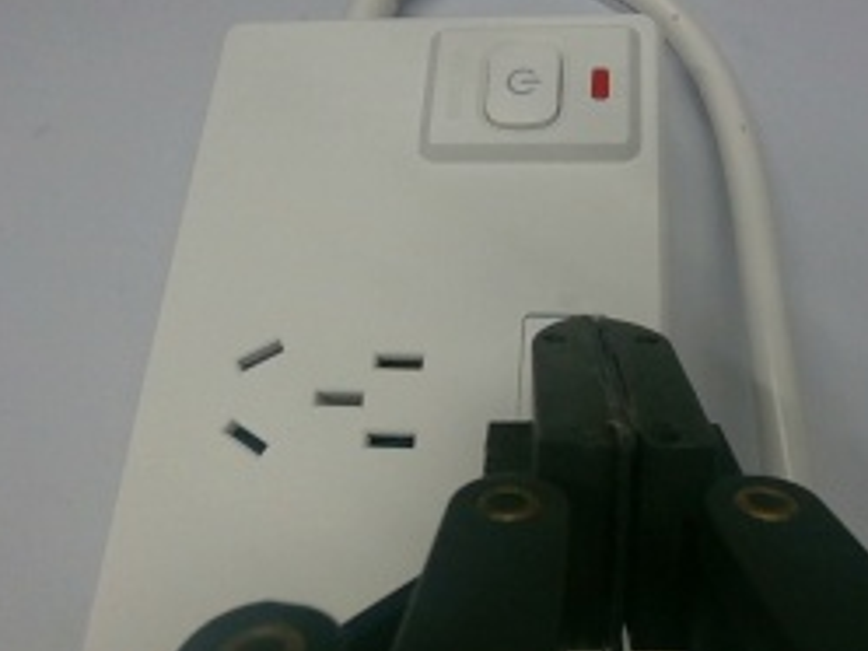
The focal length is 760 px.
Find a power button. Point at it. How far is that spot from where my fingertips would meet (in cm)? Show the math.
Where the fingertips would meet: at (587, 383), depth ≈ 11.2 cm
Power button: at (526, 75), depth ≈ 13.5 cm
Ahead = object depth − fingertip depth = 13.5 − 11.2 = 2.3 cm
Right of the fingertips ≈ -0.9 cm
Down from the fingertips ≈ -5.3 cm
Total distance = √(ahead² + right² + down²) = √(2.3² + (-0.9)² + (-5.3)²) = 5.8 cm
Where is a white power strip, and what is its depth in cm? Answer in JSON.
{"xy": [421, 211], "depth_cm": 13.1}
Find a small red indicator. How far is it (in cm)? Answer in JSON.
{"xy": [596, 71], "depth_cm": 13.4}
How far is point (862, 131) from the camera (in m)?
0.155
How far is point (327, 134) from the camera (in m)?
0.138
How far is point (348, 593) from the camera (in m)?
0.110
